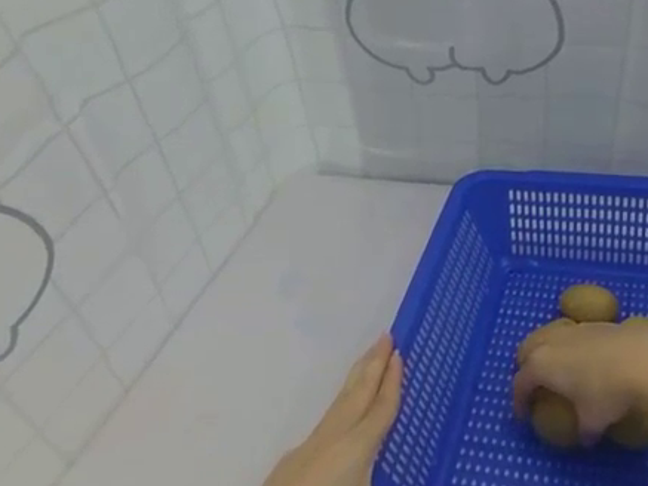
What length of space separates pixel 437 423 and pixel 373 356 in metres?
0.093

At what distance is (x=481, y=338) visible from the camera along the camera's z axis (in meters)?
0.612

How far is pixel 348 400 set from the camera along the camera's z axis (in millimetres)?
481

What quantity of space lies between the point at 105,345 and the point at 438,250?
0.905ft

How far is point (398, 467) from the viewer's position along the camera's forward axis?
0.506m

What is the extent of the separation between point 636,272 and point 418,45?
12.57 inches

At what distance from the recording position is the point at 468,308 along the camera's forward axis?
61.1 centimetres

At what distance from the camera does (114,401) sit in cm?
68.2

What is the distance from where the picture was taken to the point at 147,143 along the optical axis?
604mm

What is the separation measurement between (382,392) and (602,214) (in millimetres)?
281

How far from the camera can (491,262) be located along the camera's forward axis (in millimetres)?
653

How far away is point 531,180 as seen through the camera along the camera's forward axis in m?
0.610

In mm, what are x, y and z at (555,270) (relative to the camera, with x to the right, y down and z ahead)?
(218, 33, 646)

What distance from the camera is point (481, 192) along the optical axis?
62.3cm

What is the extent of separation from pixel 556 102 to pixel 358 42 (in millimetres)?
207

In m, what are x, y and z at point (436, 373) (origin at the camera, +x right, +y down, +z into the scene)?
(0.088, 0.112, 0.555)

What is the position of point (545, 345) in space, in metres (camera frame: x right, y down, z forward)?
(0.152, 0.080, 0.476)
